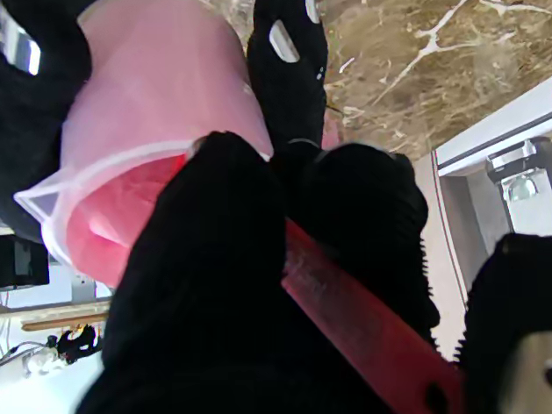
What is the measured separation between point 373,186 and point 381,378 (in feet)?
0.114

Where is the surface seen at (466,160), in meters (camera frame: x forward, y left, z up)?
(0.703, -0.295, 0.072)

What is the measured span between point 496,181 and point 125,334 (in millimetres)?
685

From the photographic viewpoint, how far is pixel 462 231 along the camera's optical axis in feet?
2.335

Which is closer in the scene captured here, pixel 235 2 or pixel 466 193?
pixel 235 2

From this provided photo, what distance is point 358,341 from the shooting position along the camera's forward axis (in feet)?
0.241

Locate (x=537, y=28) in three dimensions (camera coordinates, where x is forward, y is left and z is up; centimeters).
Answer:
(38.9, -23.2, 16.0)

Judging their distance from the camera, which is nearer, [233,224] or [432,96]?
[233,224]

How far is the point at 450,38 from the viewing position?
39.1 centimetres

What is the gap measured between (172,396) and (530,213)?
65.7cm

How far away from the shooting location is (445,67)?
0.438 meters

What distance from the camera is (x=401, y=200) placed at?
0.287 feet

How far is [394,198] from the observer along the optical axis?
0.087 m

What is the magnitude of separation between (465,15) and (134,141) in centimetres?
32.1

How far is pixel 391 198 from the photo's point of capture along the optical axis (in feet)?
0.286

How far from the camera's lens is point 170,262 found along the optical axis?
0.074 m

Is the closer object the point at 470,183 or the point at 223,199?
the point at 223,199

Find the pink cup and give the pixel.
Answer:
[159,88]
